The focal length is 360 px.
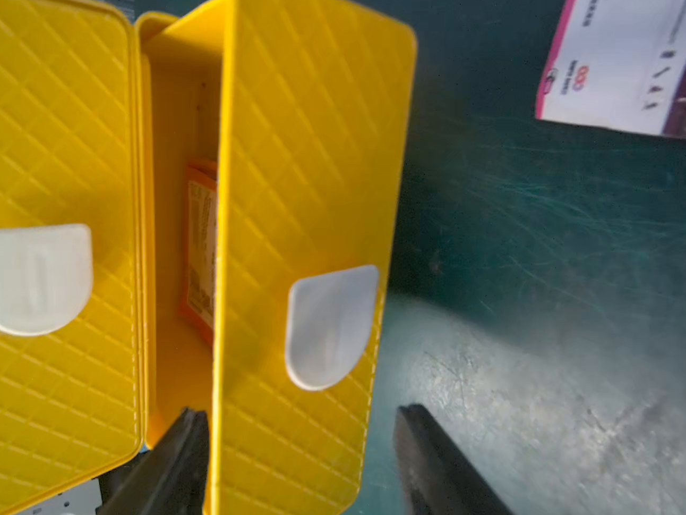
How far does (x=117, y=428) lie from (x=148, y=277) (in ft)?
0.223

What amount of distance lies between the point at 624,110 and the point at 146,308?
210mm

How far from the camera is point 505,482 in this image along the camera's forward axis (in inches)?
8.11

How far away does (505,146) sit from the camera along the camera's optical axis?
0.183m

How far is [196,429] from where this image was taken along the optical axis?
0.092 meters

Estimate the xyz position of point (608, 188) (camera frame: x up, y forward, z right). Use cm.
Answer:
(2.7, 15.9, 10.5)

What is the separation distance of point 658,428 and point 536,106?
12.9 centimetres

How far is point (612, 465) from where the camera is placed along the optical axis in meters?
0.172

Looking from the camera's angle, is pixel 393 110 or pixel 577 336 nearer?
pixel 393 110

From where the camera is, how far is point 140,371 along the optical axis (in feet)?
0.525

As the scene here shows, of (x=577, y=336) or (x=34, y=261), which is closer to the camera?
(x=34, y=261)

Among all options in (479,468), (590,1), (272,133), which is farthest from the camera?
(479,468)

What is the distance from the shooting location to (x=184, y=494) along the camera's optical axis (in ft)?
0.284

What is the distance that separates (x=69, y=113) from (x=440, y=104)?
0.589 feet

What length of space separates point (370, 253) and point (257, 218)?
4.8 cm

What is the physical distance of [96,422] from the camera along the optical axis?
0.494ft

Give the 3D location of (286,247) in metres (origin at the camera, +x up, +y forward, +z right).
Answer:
(0.003, 0.104, -0.017)

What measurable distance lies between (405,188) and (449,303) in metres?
0.068

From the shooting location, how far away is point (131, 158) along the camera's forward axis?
134mm

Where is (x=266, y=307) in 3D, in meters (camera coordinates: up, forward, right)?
(-0.013, 0.104, -0.023)

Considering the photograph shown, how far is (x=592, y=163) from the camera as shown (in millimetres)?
162

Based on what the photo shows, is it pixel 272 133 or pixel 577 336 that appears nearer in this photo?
pixel 272 133

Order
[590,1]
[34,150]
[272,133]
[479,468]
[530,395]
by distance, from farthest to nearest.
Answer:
[479,468], [530,395], [590,1], [34,150], [272,133]
